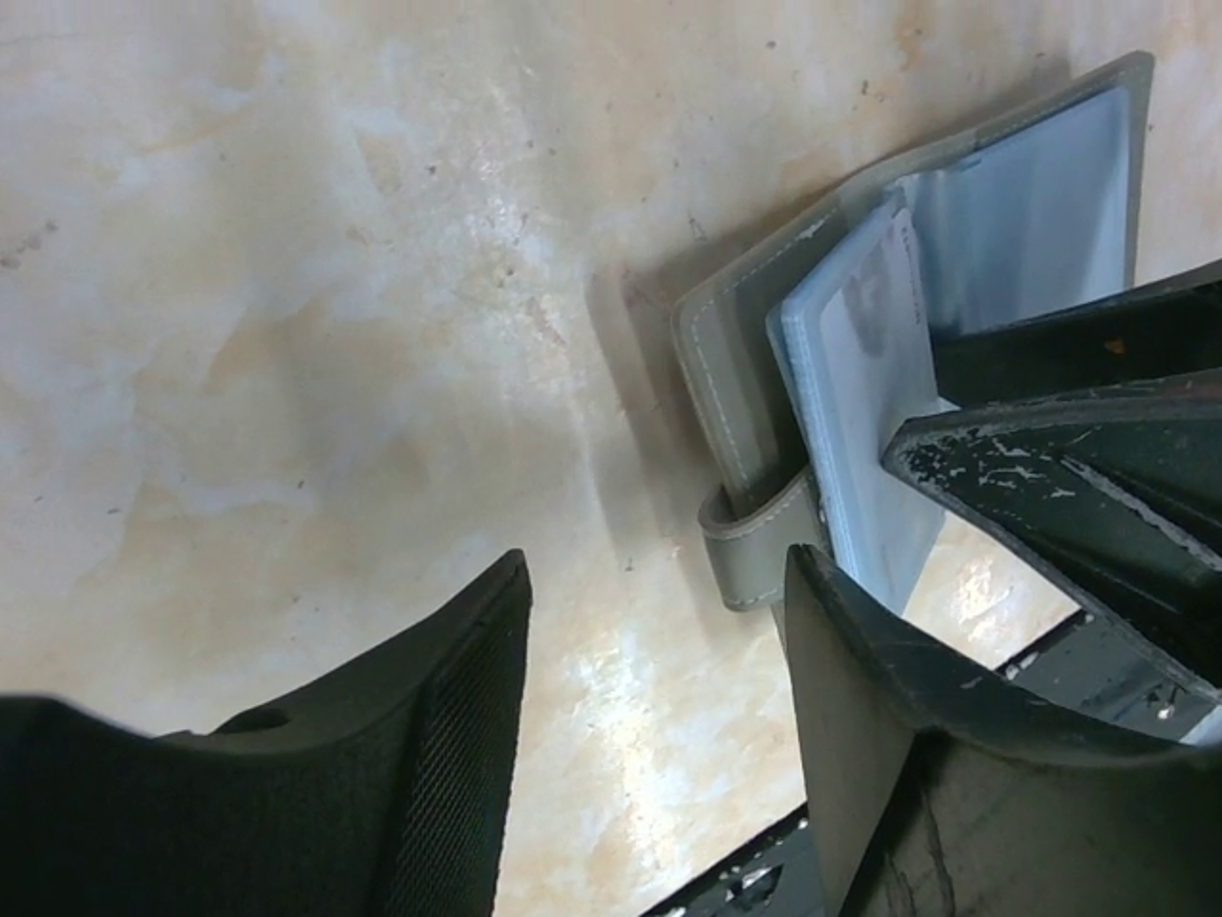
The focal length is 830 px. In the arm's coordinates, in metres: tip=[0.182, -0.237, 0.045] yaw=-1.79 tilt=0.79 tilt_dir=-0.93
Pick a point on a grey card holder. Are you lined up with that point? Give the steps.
Grey card holder: at (1016, 186)
Going straight down, the gripper lands at: (575, 510)
Offset right in the image ≈ 0.110 m
Offset up in the image ≈ 0.068 m
Image right, in the arm's axes = (cos(yaw), sin(yaw)) = (cos(-1.79), sin(-1.79)) = (-0.217, -0.976)
Image up, in the arm's axes = (-sin(yaw), cos(yaw)) = (0.976, -0.217)
Move = offset right × image right + offset up × image up = 0.110 × (-0.217, -0.976) + 0.068 × (0.976, -0.217) = (0.042, -0.122) m
New position = tip + move = (0.182, -0.237) + (0.042, -0.122) = (0.224, -0.359) m
Distance to move = √(0.042² + (-0.122)²) = 0.129 m
Lined up (within 0.02 m)? 0.129 ≥ 0.02, so no
